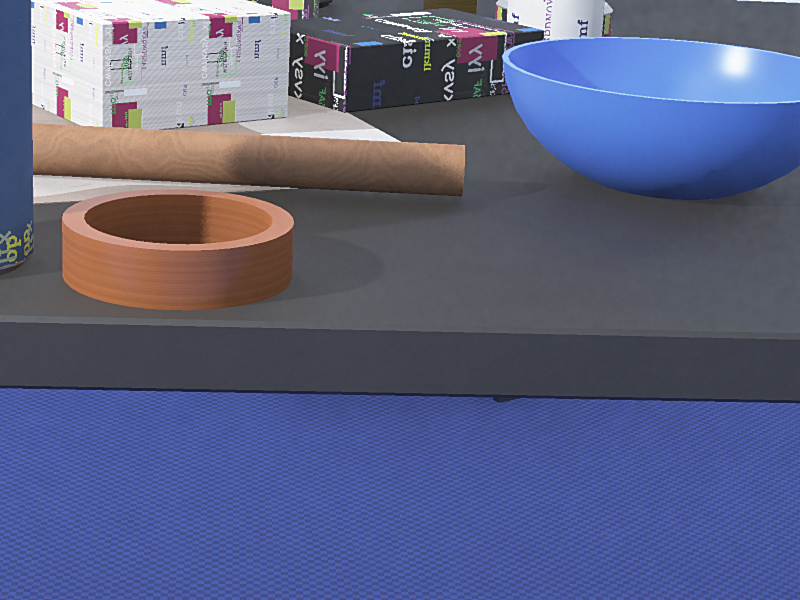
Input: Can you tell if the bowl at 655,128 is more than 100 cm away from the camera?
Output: no
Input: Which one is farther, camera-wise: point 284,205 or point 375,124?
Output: point 375,124
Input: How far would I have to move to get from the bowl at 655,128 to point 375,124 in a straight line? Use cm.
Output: 23.2 cm
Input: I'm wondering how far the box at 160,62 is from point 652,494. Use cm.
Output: 156.2 cm
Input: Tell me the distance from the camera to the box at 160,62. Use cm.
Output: 96.9 cm
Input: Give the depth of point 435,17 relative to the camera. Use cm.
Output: 116.2 cm
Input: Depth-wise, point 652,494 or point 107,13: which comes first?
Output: point 107,13
